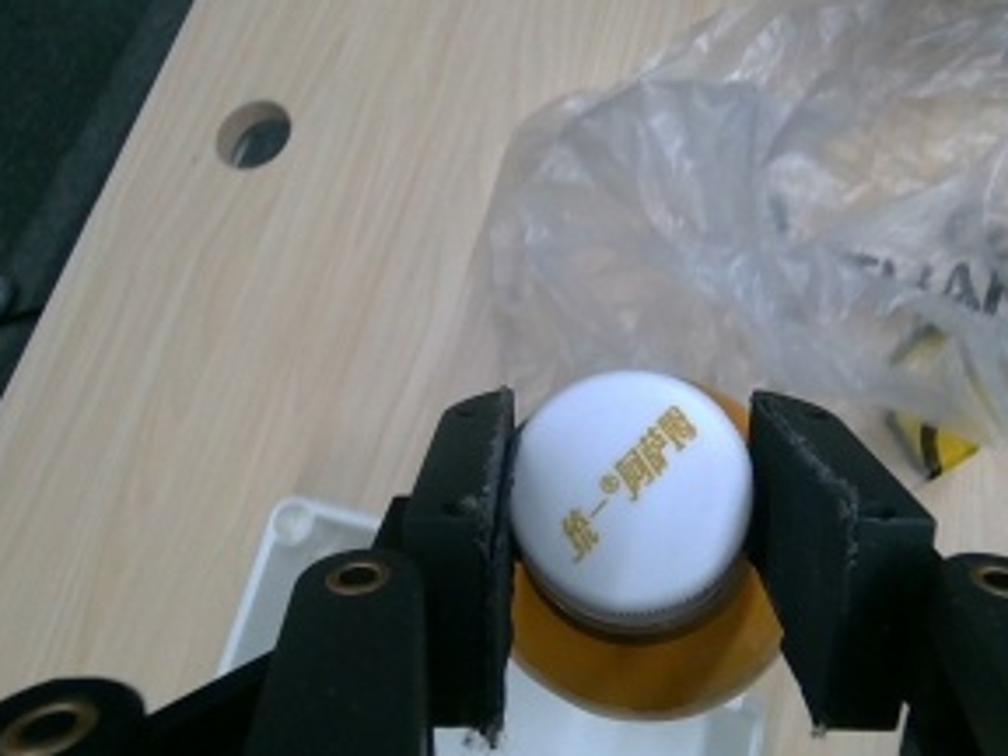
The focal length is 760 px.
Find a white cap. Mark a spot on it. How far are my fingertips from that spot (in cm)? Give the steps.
Where the fingertips would meet: pixel (635, 449), depth ~ 11.2 cm
White cap: pixel (631, 495), depth ~ 8.8 cm
Forward = object depth - fingertip depth = 8.8 - 11.2 = -2.4 cm
Right of the fingertips ~ -0.3 cm
Down from the fingertips ~ 0.4 cm
Distance = sqrt(forward**2 + right**2 + down**2) = sqrt((-2.4)**2 + (-0.3)**2 + 0.4**2) = 2.5 cm
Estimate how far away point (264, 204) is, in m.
0.450
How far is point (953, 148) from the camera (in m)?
0.395
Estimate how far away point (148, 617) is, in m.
0.384
